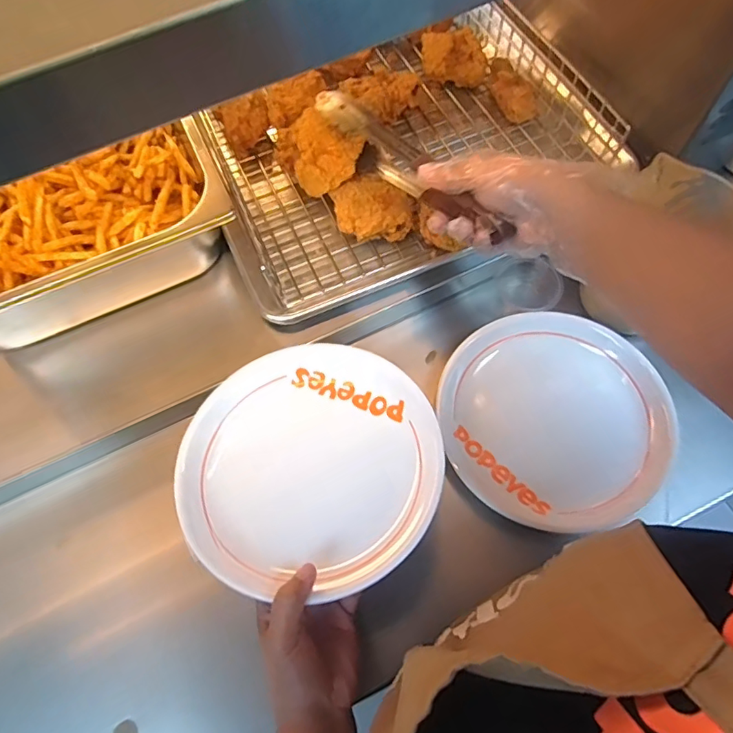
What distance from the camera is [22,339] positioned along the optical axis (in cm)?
52.5

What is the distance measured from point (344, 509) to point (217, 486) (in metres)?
0.111

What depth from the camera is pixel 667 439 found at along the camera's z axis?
0.473 metres

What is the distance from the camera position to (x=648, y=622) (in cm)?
22.5

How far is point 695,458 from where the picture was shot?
0.484m

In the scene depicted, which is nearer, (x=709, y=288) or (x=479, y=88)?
(x=709, y=288)

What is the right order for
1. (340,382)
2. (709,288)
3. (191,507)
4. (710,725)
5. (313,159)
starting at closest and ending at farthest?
(710,725)
(709,288)
(191,507)
(340,382)
(313,159)

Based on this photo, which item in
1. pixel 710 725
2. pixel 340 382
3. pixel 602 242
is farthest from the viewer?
pixel 340 382

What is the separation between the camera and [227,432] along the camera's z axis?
0.468m

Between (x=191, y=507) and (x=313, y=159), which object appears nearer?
(x=191, y=507)

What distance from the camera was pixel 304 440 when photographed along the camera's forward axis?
0.470 meters

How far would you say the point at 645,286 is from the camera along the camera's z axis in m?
0.342

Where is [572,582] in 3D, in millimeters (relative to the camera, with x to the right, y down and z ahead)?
(112, 118, 278)

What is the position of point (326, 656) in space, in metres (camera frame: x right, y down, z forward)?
(-0.029, 0.213, 0.374)

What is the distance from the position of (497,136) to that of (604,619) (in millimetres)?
564

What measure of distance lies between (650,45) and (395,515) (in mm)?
560

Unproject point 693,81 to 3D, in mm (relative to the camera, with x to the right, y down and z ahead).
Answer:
(341, -298, 531)

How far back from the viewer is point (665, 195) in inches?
19.56

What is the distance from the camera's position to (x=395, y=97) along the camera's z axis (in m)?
0.611

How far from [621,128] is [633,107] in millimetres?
80

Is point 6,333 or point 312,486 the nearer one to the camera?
point 312,486

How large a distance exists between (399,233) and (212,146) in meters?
0.216

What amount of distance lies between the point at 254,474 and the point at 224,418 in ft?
0.202
